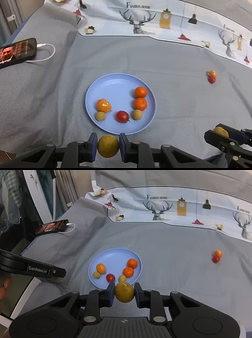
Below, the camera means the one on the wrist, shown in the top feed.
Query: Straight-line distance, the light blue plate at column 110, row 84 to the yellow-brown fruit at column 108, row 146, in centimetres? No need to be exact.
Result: 30 centimetres or so.
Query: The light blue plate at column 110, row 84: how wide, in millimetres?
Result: Approximately 195 millimetres.
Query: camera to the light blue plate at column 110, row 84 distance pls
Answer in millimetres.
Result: Somewhere near 414 millimetres.
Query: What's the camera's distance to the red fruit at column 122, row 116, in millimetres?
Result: Depth: 346 millimetres.
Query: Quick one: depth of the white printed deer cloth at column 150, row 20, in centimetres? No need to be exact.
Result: 60 centimetres or so.
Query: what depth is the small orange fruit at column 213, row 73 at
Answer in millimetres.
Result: Estimated at 455 millimetres.
